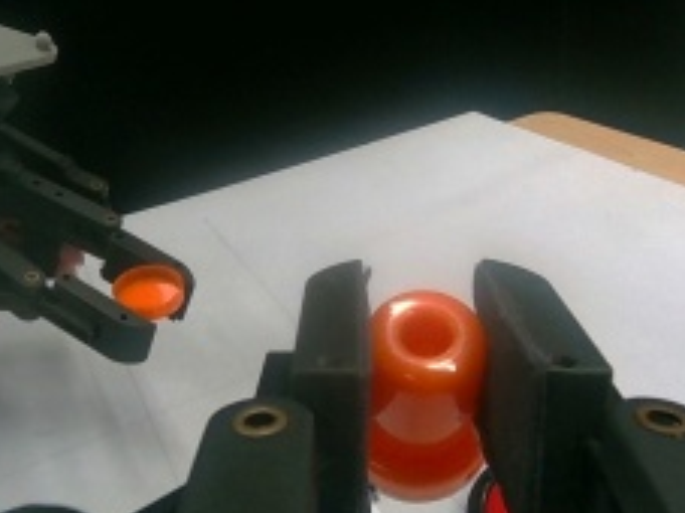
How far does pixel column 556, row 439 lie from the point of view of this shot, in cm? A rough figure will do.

7 cm.

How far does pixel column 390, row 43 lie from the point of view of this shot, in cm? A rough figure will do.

101 cm.

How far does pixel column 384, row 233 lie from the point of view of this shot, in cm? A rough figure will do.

45 cm.

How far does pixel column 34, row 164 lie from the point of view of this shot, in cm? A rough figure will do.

28 cm.

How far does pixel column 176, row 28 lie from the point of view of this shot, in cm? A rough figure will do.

85 cm.

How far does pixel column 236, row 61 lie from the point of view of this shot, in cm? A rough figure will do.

90 cm.

